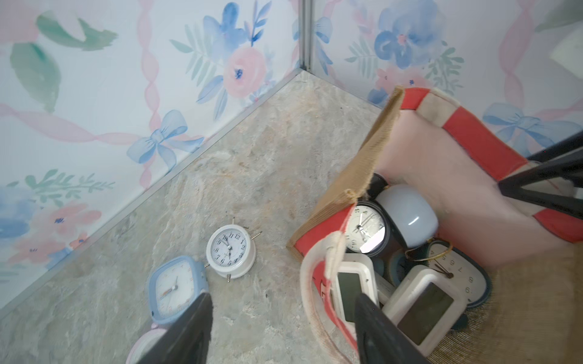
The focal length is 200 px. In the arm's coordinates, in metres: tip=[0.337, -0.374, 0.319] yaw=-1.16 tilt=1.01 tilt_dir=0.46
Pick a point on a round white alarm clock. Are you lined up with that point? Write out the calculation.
Round white alarm clock: at (230, 250)
Going straight down, the gripper lands at: (302, 311)
Offset right in the picture ≈ -0.127 m
Offset up in the picture ≈ 0.090 m
Picture right, in the arm's axes = (cos(yaw), sin(yaw)) = (cos(-1.16), sin(-1.16)) = (0.399, -0.917)
Picture up, in the arm's axes = (-sin(yaw), cos(yaw)) = (0.917, 0.399)
Move = offset right * picture right + offset up * picture up = -0.127 * (0.399, -0.917) + 0.090 * (0.917, 0.399) = (0.032, 0.152) m
Target = tip + move = (0.337, -0.374) + (0.032, 0.152) = (0.369, -0.222) m
Length of the move = sqrt(0.032^2 + 0.152^2) = 0.155 m
Lined up (within 0.02 m)? 0.155 >= 0.02, so no
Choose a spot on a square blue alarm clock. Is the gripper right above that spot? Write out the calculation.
Square blue alarm clock: at (175, 290)
Going straight down, the gripper lands at: (302, 311)
Offset right in the picture ≈ -0.217 m
Offset up in the picture ≈ 0.030 m
Picture right, in the arm's axes = (cos(yaw), sin(yaw)) = (cos(-1.16), sin(-1.16)) = (0.399, -0.917)
Picture up, in the arm's axes = (-sin(yaw), cos(yaw)) = (0.917, 0.399)
Move = offset right * picture right + offset up * picture up = -0.217 * (0.399, -0.917) + 0.030 * (0.917, 0.399) = (-0.059, 0.211) m
Target = tip + move = (0.337, -0.374) + (-0.059, 0.211) = (0.278, -0.163) m
Length of the move = sqrt((-0.059)^2 + 0.211^2) = 0.219 m
Lined up (within 0.02 m)? 0.219 >= 0.02, so no
